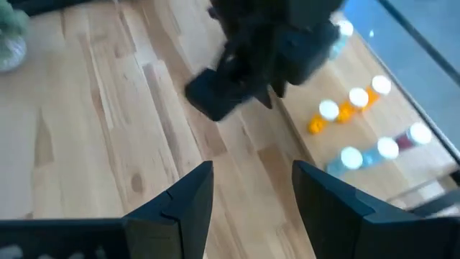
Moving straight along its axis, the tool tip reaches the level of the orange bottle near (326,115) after 22.4 centimetres.
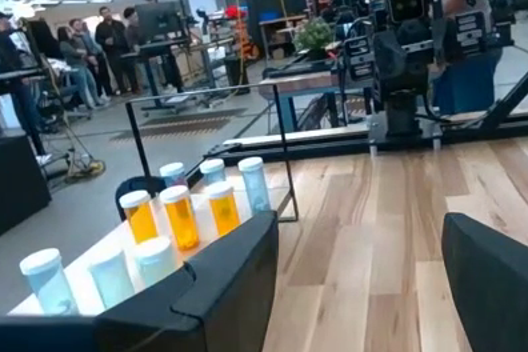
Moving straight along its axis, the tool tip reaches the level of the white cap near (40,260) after 18.8 centimetres.
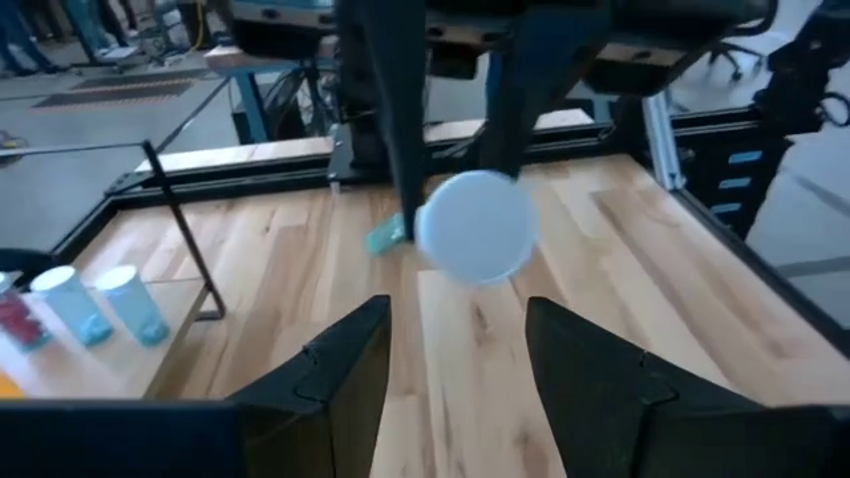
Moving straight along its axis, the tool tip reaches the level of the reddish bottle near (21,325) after 18.5 centimetres.
